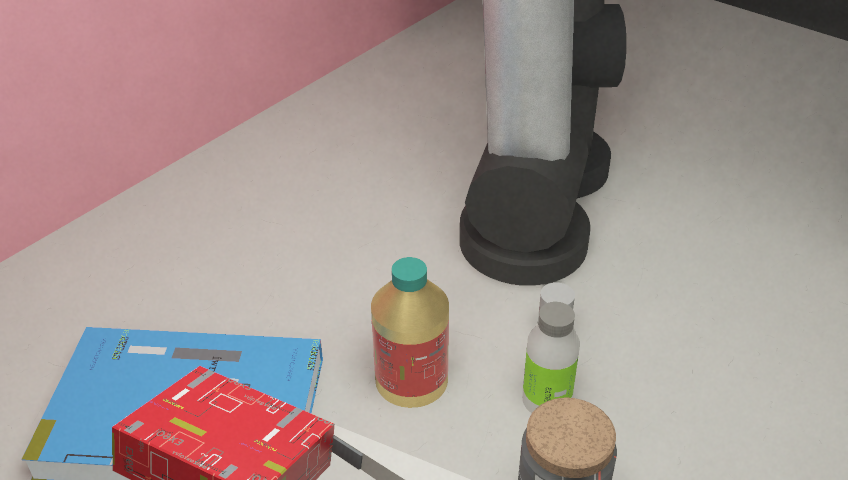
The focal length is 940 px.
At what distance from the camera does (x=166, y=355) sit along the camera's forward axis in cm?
86.8

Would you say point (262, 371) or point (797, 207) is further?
point (797, 207)

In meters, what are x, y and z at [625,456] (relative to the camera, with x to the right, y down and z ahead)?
(0.175, 0.188, 0.814)

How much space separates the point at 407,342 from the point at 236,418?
335mm

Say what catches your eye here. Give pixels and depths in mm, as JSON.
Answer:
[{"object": "box", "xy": [220, 435], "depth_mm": 462}, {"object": "bottle", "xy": [410, 336], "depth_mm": 796}]

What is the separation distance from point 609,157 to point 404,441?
0.451m

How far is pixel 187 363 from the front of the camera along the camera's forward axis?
0.861m

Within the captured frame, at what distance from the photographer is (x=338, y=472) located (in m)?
0.804

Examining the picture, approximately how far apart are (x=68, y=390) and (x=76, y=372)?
0.021 metres

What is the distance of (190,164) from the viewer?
114.9cm

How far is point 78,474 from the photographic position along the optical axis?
791 millimetres

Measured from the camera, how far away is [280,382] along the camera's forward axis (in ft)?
2.764

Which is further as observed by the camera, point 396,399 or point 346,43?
point 346,43

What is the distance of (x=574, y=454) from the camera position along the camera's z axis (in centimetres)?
67.8

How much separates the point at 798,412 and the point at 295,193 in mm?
591

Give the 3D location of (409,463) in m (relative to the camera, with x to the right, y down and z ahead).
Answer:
(-0.007, 0.113, 0.475)

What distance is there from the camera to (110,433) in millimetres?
800

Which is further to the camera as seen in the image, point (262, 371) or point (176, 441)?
point (262, 371)
